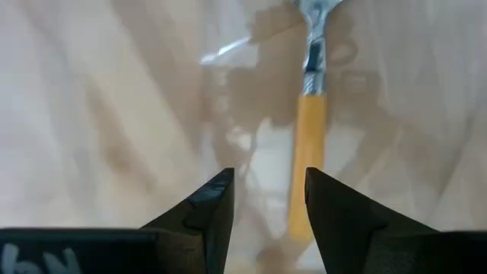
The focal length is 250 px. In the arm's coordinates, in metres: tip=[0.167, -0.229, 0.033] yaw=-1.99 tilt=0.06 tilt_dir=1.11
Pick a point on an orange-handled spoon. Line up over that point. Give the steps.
Orange-handled spoon: at (311, 153)
Spot straight below the gripper: (266, 146)
Error right in the image ≈ 0.025 m
Error up in the image ≈ 0.000 m
Image right, in the arm's axes = (cos(yaw), sin(yaw)) = (cos(-1.99), sin(-1.99)) = (-0.407, -0.913)
Image up, in the arm's axes = (-sin(yaw), cos(yaw)) = (0.913, -0.407)
Move = error right * image right + error up * image up = 0.025 * (-0.407, -0.913) + 0.000 * (0.913, -0.407) = (-0.010, -0.023) m
Goal = tip + move = (0.167, -0.229) + (-0.010, -0.023) = (0.157, -0.252) m
Length of the move = sqrt((-0.010)^2 + (-0.023)^2) = 0.025 m
Already lined up (within 0.02 m)? 0.025 >= 0.02, so no
